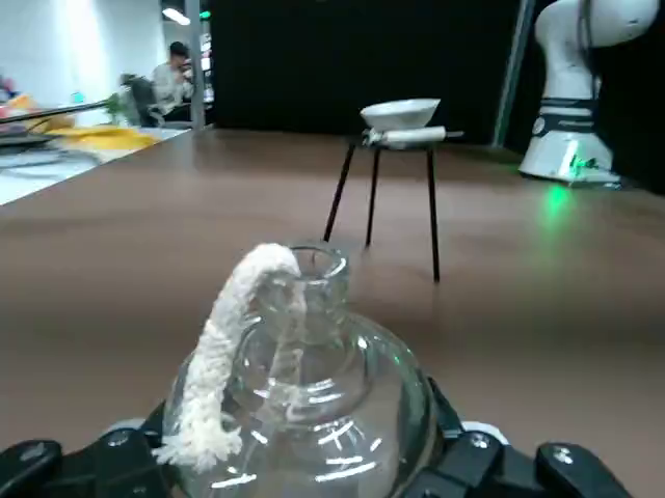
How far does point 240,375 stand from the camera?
0.388 feet

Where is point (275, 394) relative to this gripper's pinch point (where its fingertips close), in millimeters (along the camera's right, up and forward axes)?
(-9, 10, -39)

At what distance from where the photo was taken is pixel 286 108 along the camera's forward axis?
57.92 inches

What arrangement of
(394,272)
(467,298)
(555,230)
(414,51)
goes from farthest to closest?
(414,51)
(555,230)
(394,272)
(467,298)

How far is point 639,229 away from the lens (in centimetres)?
61.3

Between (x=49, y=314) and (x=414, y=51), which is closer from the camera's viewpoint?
(x=49, y=314)

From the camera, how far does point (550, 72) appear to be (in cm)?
92.0

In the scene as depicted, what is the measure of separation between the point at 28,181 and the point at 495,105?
143.6cm

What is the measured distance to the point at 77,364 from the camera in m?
0.243

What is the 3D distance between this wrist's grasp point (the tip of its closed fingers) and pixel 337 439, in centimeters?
4.3

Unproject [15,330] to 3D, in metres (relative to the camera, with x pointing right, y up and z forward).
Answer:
(-0.216, -0.051, 0.270)

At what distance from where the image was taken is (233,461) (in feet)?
0.342

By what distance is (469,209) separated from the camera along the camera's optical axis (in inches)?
25.97

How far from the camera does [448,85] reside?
145.0 centimetres

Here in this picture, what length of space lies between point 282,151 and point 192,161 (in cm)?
26.8

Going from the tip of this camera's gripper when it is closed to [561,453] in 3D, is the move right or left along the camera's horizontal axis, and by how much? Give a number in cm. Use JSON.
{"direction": "right", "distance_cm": 6.0}

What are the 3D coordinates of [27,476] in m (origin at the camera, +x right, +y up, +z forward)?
(-0.066, -0.048, 0.087)

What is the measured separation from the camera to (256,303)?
113 millimetres

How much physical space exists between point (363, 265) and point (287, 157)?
66.9 cm

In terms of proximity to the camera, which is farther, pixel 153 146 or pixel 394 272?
pixel 153 146

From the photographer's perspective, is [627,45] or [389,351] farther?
[627,45]

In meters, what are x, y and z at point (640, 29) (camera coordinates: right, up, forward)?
(0.601, 0.443, 0.787)

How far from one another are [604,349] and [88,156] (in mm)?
957

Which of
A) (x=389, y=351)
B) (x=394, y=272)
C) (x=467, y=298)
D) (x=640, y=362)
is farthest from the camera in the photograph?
(x=394, y=272)

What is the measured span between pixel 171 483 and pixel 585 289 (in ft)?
1.342

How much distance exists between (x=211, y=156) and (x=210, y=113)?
62.5 cm

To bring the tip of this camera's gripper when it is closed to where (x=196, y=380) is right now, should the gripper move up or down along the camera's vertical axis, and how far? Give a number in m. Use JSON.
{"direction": "up", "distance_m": 0.017}
